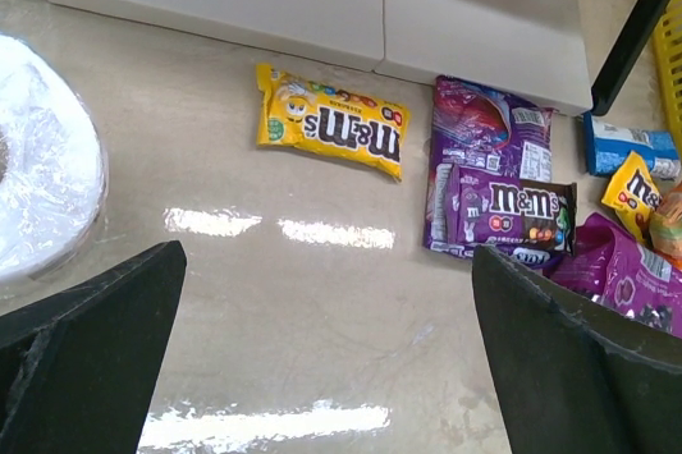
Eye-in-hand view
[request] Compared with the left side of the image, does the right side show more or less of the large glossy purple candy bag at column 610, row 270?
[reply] More.
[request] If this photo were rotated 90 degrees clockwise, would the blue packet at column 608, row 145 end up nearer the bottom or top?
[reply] Bottom.
